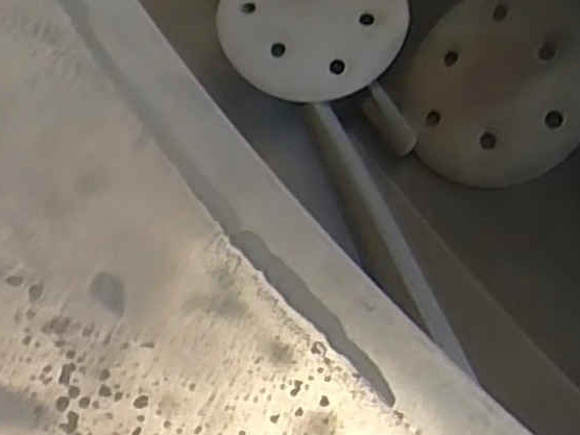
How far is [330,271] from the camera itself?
0.417m

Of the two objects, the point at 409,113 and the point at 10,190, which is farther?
the point at 409,113

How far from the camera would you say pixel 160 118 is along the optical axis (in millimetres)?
452

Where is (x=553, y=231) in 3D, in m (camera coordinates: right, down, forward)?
(0.154, 0.008, 0.449)

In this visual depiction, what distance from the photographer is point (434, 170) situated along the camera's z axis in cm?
48.6

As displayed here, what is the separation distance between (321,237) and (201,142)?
9.1cm

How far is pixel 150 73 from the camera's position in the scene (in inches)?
18.40

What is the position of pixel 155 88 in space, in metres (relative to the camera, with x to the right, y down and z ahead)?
(-0.081, -0.078, 0.464)

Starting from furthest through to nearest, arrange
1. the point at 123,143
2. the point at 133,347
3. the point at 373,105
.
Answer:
the point at 373,105
the point at 123,143
the point at 133,347

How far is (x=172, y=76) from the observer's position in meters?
0.472

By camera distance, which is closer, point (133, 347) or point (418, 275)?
point (133, 347)

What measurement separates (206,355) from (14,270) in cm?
11.5

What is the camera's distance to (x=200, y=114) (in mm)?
462

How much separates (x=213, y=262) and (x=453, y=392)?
0.463 feet

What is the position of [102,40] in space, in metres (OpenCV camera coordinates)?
(-0.116, -0.110, 0.477)

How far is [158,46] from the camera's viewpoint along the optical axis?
480 mm

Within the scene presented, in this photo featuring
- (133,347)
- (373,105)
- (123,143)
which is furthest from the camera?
(373,105)

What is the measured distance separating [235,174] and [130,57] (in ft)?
0.335

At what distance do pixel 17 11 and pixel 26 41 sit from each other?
25mm

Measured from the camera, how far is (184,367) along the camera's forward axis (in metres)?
0.391

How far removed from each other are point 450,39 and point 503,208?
0.367ft

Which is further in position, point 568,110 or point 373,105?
point 373,105

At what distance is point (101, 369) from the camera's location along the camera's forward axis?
39.1 cm
